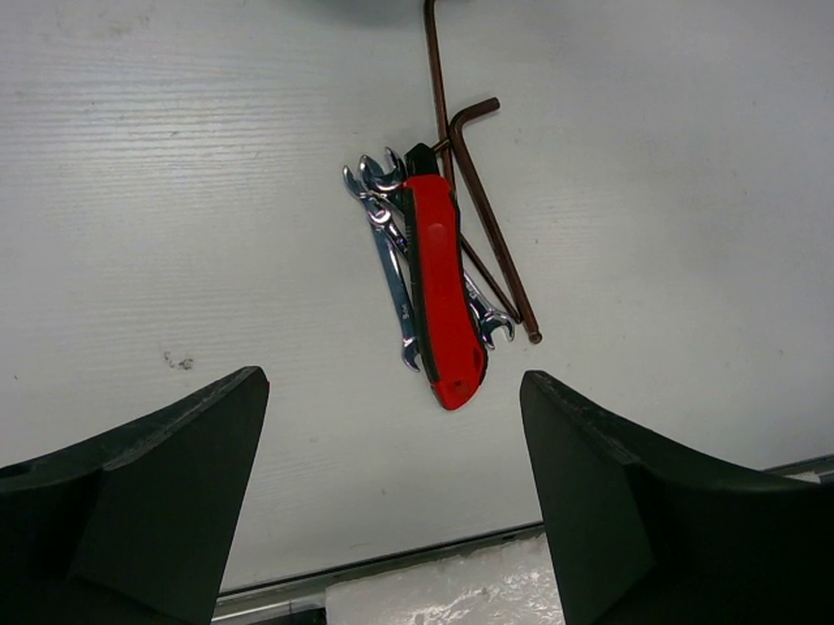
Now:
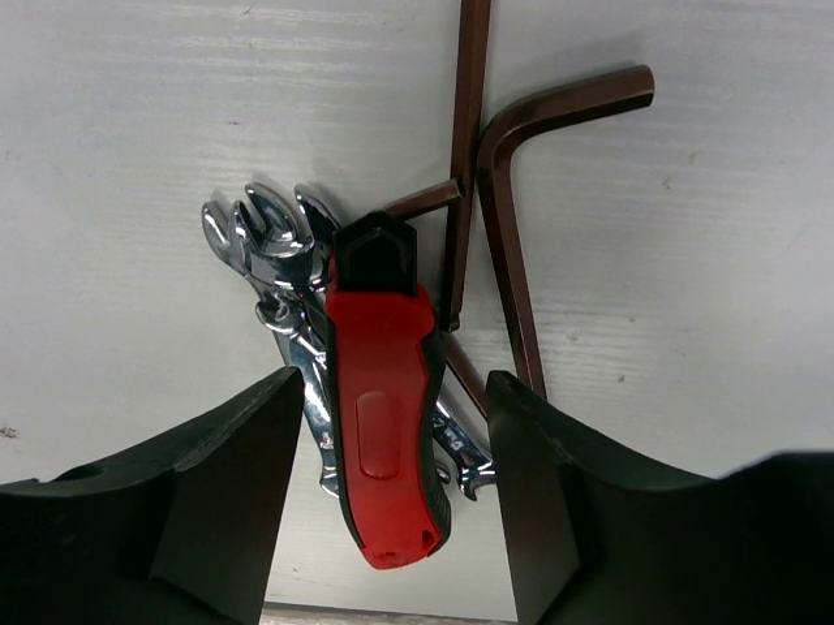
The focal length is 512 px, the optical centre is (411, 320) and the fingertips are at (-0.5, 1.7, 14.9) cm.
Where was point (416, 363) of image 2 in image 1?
[451, 205]
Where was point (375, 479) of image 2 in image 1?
[442, 293]
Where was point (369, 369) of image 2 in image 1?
[430, 210]
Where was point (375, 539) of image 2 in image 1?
[447, 368]
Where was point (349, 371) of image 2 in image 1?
[423, 213]
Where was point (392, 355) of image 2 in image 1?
[440, 200]
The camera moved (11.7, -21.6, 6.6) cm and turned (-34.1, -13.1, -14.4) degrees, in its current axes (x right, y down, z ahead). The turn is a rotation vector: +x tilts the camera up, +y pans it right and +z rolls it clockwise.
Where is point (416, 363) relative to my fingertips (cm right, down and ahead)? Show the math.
In image 1: (451, 205)
Lens distortion: small
Corrected for the turn = (451, 205) rotated by (34.1, 13.1, 14.4) degrees = (715, -203)
Parallax in y = -203 - 363 = -566 px
Pixels from centre = -203 - 320 = -523 px
Depth = (focal length * move down - pixels from centre * move ahead) / parallax = (512 * (-21.6) - (-523) * 6.6) / (-566) = (-11059.2 - (-3451.8)) / (-566) = -7607.4 / (-566) = 13.4 cm
Right of the camera = (x - centre x) * depth / focal length = (416 - 411) * 13.4 / 512 = 0.1 cm
Down from the camera = (y - centre y) * depth / focal length = (363 - 320) * 13.4 / 512 = 1.1 cm
From the fingertips = (right, down, depth) - fingertips = (0.1, 1.1, 13.4) - (-0.5, 1.7, 14.9) = (0.6, -0.6, -1.5) cm
If I closed now, would that point be between the fingertips? maybe
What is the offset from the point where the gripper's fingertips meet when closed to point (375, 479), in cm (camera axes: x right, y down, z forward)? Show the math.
In image 1: (442, 293)
Lens distortion: small
Corrected for the turn = (442, 293) rotated by (34.1, 13.1, 14.4) degrees = (644, -45)
Parallax in y = -45 - 479 = -524 px
Pixels from centre = -45 - 320 = -365 px
Depth = (focal length * move down - pixels from centre * move ahead) / parallax = (512 * (-21.6) - (-365) * 6.6) / (-524) = (-11059.2 - (-2409)) / (-524) = -8650.2 / (-524) = 16.5 cm
Right of the camera = (x - centre x) * depth / focal length = (375 - 411) * 16.5 / 512 = -1.2 cm
Down from the camera = (y - centre y) * depth / focal length = (479 - 320) * 16.5 / 512 = 5.1 cm
From the fingertips = (right, down, depth) - fingertips = (-1.2, 5.1, 16.5) - (-0.5, 1.7, 14.9) = (-0.7, 3.4, 1.6) cm
If I closed now, would that point be between the fingertips? no
